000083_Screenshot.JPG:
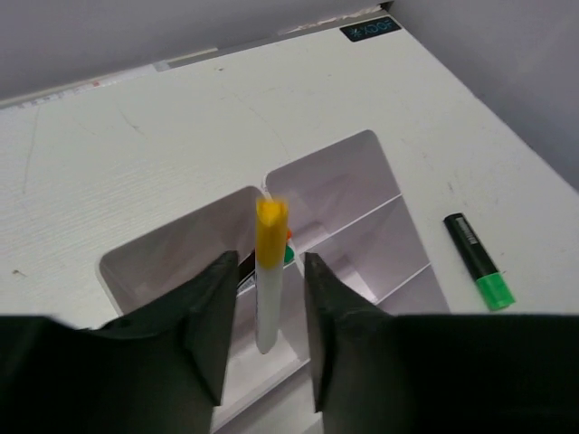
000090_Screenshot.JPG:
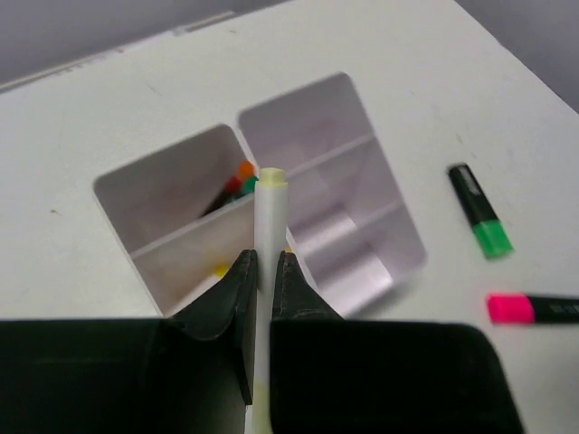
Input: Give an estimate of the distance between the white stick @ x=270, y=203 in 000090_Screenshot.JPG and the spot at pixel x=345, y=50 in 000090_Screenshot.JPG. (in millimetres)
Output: 385
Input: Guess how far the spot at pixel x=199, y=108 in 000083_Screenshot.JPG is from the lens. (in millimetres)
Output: 400
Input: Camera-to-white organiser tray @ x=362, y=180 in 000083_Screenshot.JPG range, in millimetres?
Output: 277
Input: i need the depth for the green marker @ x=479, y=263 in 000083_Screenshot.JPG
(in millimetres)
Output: 360
